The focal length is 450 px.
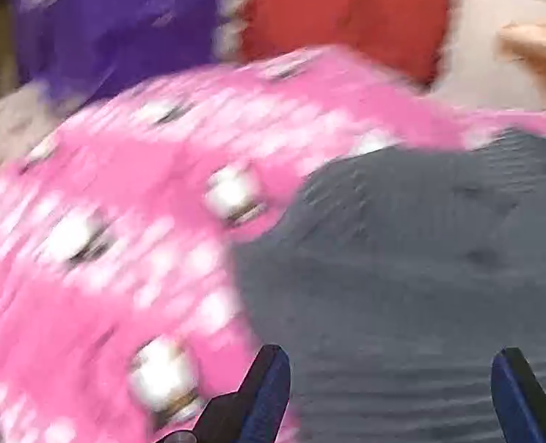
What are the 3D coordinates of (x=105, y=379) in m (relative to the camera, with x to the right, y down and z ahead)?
(-0.085, 0.073, 0.201)

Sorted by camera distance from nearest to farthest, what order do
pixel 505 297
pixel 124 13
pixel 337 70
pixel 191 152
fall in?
pixel 505 297 < pixel 191 152 < pixel 337 70 < pixel 124 13

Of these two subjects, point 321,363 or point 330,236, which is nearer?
point 321,363

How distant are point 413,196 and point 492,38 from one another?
0.60 metres

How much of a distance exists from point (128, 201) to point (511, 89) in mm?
661

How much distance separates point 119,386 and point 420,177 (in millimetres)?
215

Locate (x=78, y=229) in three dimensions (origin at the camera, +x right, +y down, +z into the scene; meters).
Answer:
(-0.127, 0.004, 0.274)

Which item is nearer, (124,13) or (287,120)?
(287,120)

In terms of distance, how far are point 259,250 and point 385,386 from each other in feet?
0.33

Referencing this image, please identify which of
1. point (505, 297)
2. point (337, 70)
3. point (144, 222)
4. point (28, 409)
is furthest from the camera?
point (337, 70)

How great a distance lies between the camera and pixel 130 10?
52.3 centimetres

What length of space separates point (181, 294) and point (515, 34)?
0.70 metres

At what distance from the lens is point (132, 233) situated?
27.3 centimetres

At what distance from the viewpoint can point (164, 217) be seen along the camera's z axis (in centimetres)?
28.6

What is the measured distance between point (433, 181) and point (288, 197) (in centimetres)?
9.5

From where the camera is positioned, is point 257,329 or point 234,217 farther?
point 234,217

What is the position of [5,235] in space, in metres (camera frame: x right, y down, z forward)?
(-0.185, 0.006, 0.269)

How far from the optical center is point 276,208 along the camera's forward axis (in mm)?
295

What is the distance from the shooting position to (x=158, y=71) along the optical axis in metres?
0.58

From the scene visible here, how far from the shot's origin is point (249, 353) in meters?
0.22

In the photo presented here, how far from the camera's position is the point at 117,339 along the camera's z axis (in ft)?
0.71

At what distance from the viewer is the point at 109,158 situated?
1.085 feet

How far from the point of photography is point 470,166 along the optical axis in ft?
0.95
